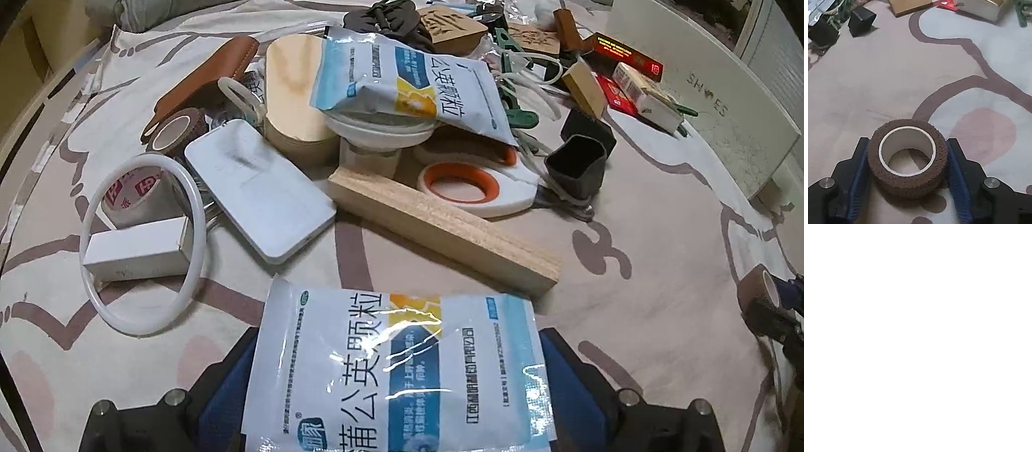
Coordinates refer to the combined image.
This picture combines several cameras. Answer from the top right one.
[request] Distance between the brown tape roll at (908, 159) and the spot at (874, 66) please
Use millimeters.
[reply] approx 93 mm
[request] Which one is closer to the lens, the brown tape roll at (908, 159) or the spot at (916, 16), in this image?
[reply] The closer one is the brown tape roll at (908, 159).
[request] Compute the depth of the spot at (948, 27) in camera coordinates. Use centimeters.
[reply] About 20.2 cm.
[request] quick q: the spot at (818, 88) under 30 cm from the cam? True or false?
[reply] True
